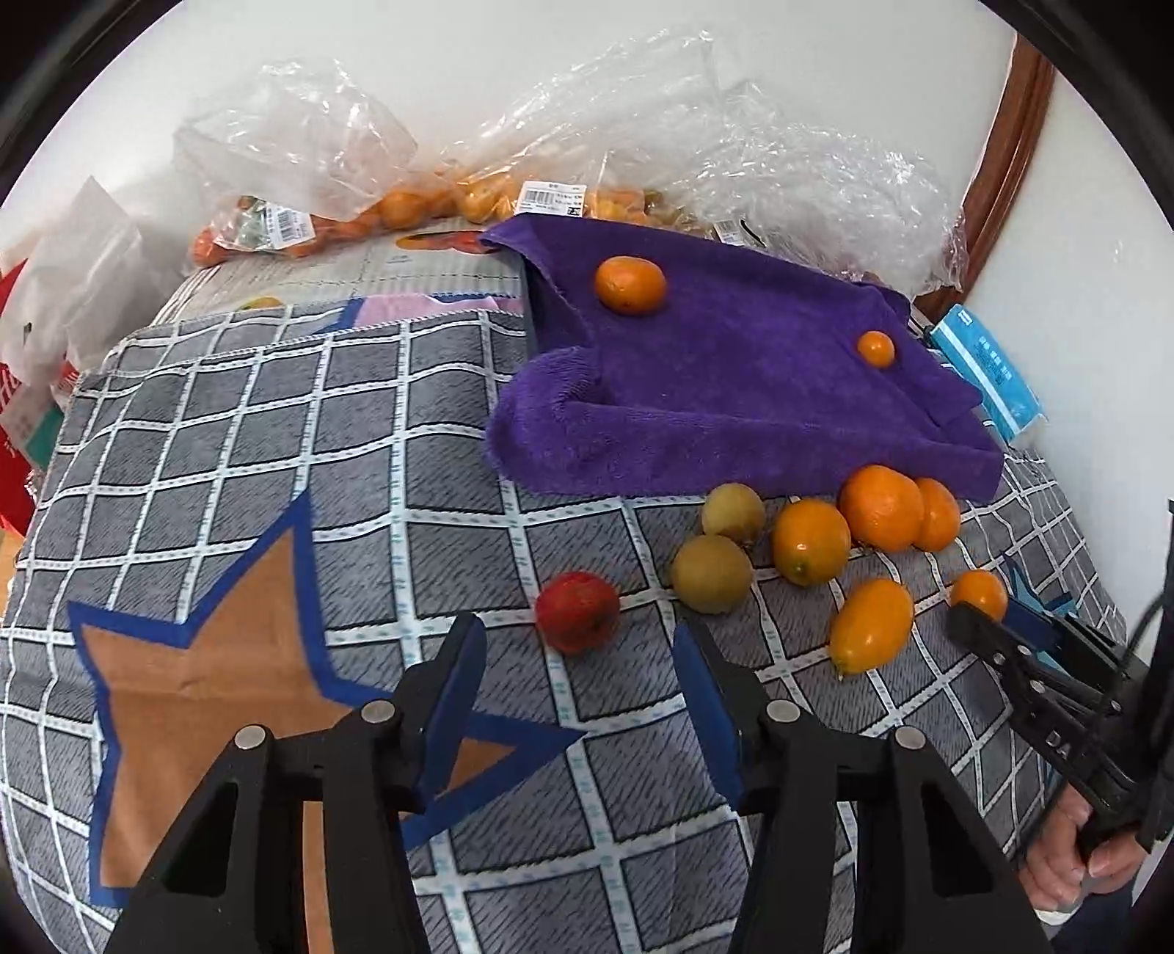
- Which side of the image, right or left, is farther from the cloth at (219, 456)?
- right
- To put the cloth at (219, 456) dead centre, is aiming the camera a bit more to the right the correct fix?
- no
